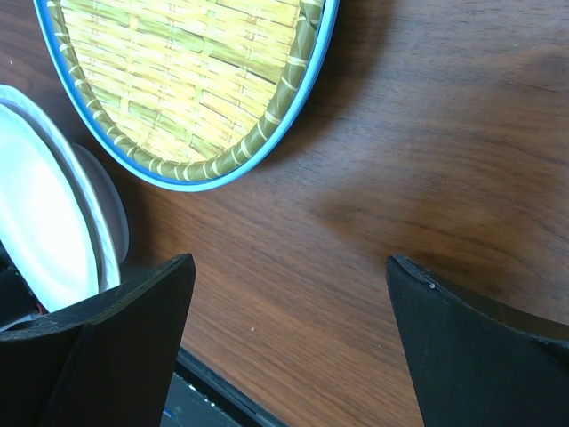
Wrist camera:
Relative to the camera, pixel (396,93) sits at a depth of 13.8cm.
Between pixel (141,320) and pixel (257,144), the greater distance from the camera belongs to pixel (257,144).
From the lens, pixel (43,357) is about 6.0cm away.
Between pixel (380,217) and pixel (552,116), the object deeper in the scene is pixel (380,217).
